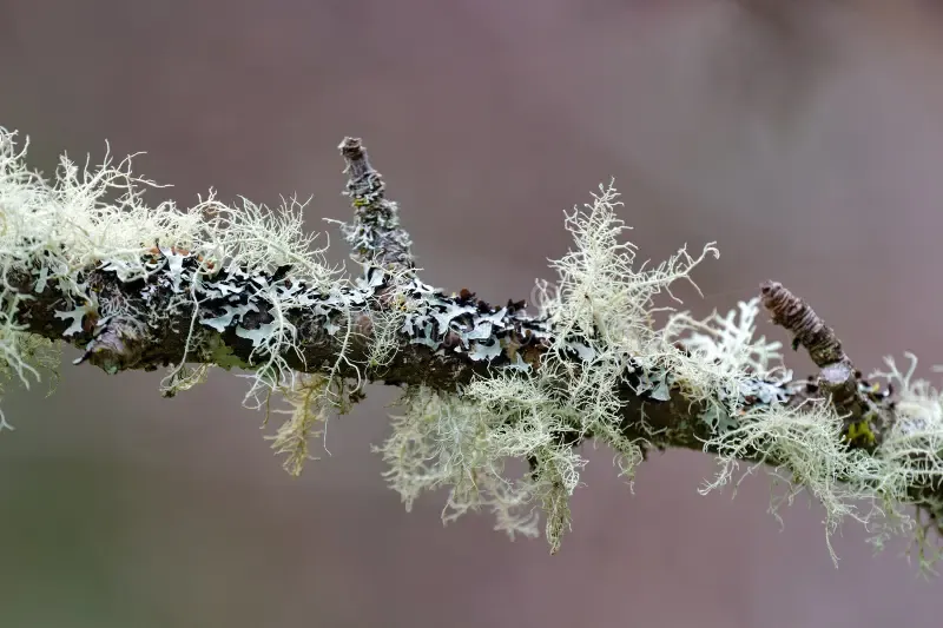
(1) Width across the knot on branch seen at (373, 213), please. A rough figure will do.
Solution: roughly 1 cm
